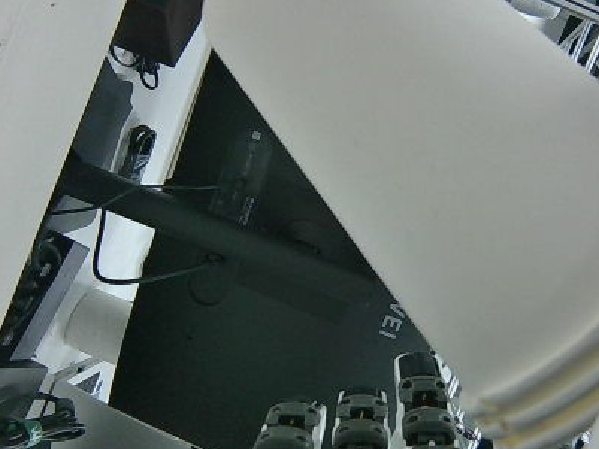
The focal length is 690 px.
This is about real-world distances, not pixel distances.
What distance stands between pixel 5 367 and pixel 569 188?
69.0 centimetres

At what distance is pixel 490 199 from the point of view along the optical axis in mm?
128

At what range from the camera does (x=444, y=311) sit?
0.434 ft

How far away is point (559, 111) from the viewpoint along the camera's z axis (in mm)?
129

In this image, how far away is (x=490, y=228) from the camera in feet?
0.417

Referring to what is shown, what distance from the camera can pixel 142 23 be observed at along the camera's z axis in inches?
25.08

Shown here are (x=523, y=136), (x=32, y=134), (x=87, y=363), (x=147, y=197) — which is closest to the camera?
(x=523, y=136)

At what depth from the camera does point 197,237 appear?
639 mm

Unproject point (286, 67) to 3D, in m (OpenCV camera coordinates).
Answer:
(-0.003, -0.036, 0.162)

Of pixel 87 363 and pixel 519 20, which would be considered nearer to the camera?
pixel 519 20

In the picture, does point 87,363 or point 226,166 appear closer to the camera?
point 226,166

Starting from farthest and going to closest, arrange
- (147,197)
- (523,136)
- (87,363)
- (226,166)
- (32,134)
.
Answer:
(87,363), (226,166), (147,197), (32,134), (523,136)

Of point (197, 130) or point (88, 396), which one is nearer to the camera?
point (197, 130)

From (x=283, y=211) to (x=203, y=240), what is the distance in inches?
4.16

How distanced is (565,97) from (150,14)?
0.548 m

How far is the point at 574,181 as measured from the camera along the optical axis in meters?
0.122

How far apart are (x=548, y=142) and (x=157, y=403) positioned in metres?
0.721

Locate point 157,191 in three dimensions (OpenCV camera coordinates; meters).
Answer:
(-0.128, -0.029, 0.651)

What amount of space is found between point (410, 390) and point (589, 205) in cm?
5.7

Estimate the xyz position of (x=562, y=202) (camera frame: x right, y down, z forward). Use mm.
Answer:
(47, -4, 122)

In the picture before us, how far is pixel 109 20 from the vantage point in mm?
530

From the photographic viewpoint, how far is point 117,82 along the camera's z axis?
2.242 feet

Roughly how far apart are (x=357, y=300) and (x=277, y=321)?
0.415ft
